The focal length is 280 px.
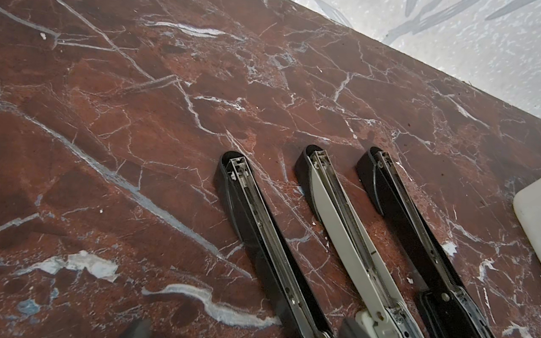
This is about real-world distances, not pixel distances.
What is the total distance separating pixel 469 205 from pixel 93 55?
45.6 cm

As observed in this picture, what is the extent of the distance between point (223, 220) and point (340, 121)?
20.8 centimetres

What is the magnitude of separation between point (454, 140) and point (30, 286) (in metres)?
0.520

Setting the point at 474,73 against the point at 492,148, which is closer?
the point at 492,148

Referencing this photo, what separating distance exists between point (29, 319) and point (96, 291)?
0.035 m

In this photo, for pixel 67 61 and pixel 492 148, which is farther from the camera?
pixel 492 148

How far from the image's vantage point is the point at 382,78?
0.472 metres

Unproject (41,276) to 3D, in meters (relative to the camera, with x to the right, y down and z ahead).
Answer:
(-0.139, 0.061, 0.158)

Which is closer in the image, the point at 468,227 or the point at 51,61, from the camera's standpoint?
the point at 51,61

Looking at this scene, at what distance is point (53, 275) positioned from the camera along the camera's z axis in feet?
0.527

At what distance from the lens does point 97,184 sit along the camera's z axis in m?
0.201

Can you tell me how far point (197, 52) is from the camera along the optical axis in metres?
0.327

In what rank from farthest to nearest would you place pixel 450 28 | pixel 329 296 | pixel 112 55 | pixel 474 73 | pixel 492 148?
pixel 474 73 → pixel 450 28 → pixel 492 148 → pixel 112 55 → pixel 329 296

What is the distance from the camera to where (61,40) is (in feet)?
0.840

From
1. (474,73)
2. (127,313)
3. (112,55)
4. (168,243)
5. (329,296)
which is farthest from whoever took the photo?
(474,73)

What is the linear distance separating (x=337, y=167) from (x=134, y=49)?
0.246 metres

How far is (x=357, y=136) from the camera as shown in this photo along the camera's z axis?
0.364 meters

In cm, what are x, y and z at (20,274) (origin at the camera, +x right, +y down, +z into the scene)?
(-14.9, 5.9, 15.4)

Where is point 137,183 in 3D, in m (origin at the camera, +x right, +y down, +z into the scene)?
(-0.104, 0.011, 0.214)

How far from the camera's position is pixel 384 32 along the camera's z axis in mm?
573

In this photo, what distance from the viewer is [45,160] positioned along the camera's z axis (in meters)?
0.193

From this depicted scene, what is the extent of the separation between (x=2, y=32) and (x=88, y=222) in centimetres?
19.4

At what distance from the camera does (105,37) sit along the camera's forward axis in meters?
0.281
